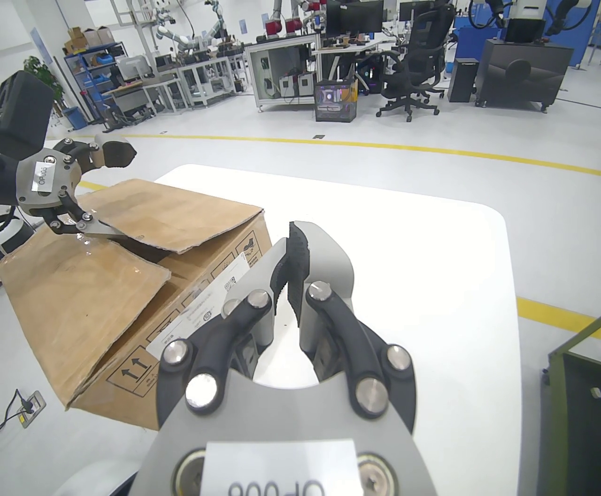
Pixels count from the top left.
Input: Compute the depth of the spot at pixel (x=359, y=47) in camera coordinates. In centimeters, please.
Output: 254.6
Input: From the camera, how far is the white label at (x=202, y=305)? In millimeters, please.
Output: 229
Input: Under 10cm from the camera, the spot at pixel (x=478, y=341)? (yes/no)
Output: no
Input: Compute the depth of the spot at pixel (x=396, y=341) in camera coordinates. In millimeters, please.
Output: 295
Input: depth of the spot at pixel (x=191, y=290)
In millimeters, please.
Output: 213
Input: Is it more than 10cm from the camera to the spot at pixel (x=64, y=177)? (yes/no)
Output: yes
